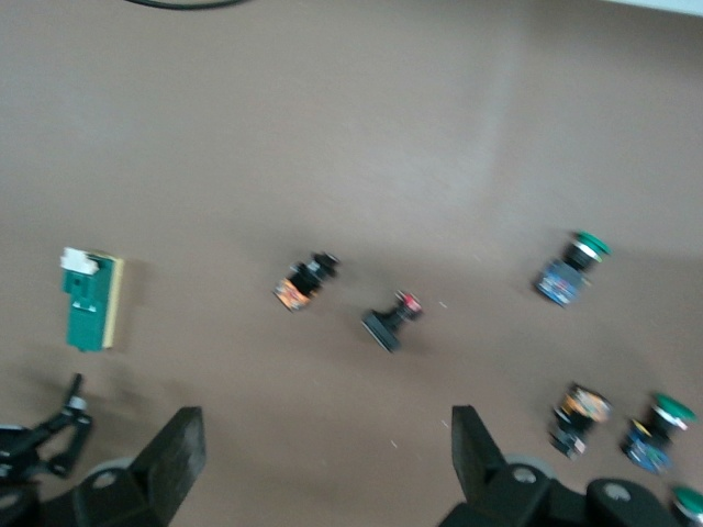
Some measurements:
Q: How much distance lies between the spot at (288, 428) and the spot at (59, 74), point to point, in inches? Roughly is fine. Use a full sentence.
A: A string stretched from the spot at (288, 428) to the spot at (59, 74) would measure 21 inches.
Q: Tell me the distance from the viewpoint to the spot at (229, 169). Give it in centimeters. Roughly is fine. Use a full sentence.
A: The camera is separated from the spot at (229, 169) by 51 centimeters.
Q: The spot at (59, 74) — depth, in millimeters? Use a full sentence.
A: The spot at (59, 74) has a depth from the camera of 526 millimeters.
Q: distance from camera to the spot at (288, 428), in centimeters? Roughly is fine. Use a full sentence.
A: In camera coordinates, the spot at (288, 428) has a depth of 54 centimeters.
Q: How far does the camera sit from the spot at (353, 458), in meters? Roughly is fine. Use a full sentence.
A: Measured from the camera, the spot at (353, 458) is 0.53 meters away.
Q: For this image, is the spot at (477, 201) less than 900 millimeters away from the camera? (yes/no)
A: yes
